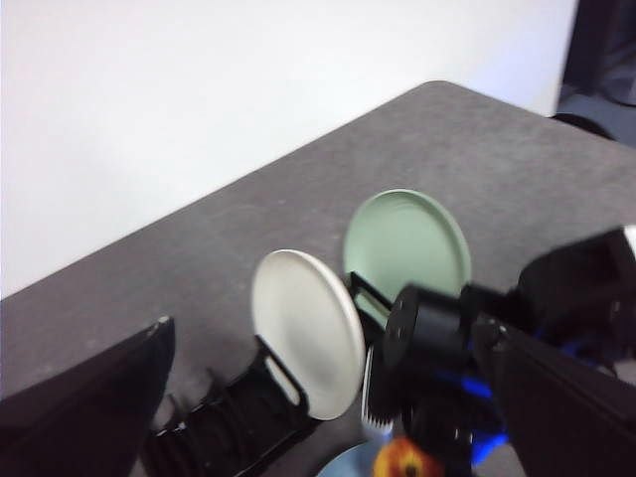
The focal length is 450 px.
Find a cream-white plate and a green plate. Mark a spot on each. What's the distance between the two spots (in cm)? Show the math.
Cream-white plate: at (307, 334), depth ~ 55.6 cm
Green plate: at (408, 243), depth ~ 61.4 cm
Difference across the image ~ 17.5 cm
Depth difference = 61.4 - 55.6 = 5.8 cm
Distance = sqrt(difference across the image**2 + depth difference**2) = sqrt(17.5**2 + 5.8**2) = 18.4 cm
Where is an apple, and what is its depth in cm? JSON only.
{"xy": [401, 459], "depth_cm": 34.6}
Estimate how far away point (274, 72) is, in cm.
89.2
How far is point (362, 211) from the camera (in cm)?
63.1
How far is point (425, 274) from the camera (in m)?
0.595
